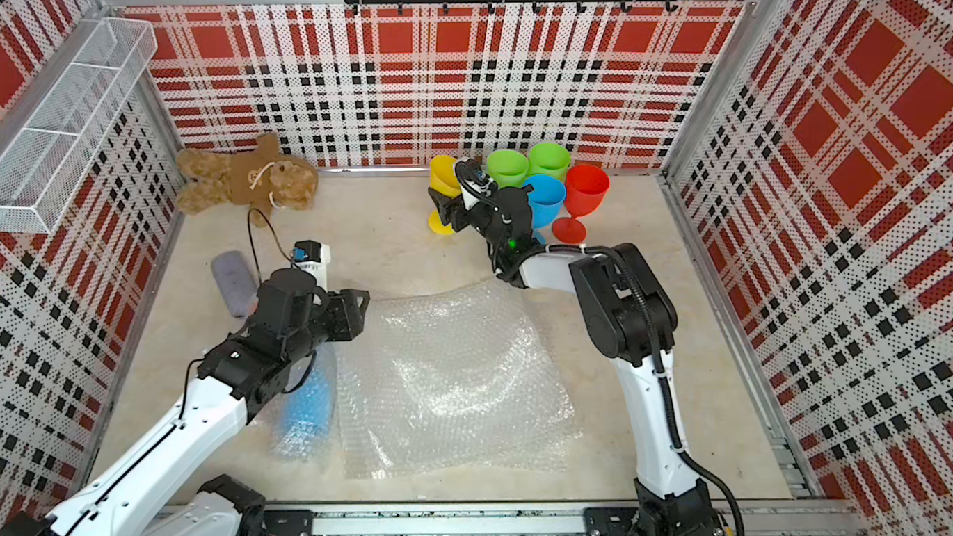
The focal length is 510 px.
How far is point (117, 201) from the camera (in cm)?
99.1
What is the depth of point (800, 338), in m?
0.878
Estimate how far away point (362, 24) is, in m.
0.987
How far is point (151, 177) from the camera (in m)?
1.125
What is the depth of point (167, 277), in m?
1.055
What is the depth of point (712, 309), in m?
1.014
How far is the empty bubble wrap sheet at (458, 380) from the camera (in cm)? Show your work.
Edges: (452, 283), (465, 477)
Physical span ~ 34.5 cm
Apparent span = sqrt((465 - 452)**2 + (477 - 283)**2) = 194 px
Depth = focal length * physical span / apparent span = 510 * 34.5 / 194 = 90.7 cm
